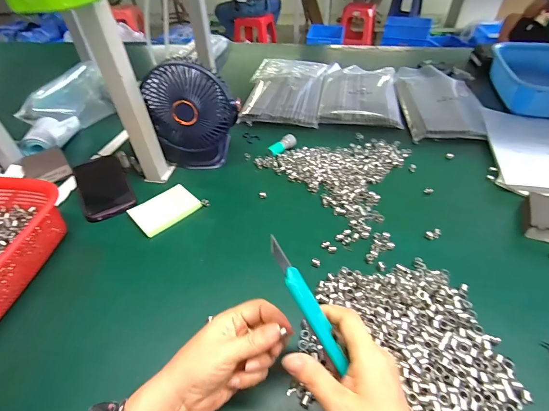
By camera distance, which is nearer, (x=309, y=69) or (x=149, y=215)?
(x=149, y=215)

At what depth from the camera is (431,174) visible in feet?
1.85

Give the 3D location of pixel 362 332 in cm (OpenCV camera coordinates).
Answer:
(6.8, 9.9, 23.7)

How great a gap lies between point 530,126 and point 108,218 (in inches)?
34.27

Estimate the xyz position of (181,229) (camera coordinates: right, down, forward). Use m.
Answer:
(-0.145, 0.038, 0.485)

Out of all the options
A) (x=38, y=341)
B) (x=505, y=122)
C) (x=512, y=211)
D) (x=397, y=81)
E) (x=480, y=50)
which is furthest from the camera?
(x=480, y=50)

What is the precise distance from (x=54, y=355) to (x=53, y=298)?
0.07 meters

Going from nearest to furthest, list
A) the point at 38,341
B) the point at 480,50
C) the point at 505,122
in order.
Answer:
the point at 38,341
the point at 505,122
the point at 480,50

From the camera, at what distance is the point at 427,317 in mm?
348

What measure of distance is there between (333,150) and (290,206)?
173mm

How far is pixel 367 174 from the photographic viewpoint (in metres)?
0.55

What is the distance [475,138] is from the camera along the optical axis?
0.62m

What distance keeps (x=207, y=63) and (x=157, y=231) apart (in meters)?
0.47

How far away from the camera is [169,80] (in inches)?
19.90

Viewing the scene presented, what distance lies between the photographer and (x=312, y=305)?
246 mm

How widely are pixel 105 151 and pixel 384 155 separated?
0.57 meters

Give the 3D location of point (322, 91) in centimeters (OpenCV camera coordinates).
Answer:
(12.2, -28.9, 78.7)

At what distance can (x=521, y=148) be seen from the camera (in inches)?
23.21

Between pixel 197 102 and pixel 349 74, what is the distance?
509 millimetres

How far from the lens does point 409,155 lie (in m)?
0.59

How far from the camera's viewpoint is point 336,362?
239 mm

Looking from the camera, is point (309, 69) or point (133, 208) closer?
point (133, 208)

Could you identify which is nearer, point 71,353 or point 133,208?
point 71,353
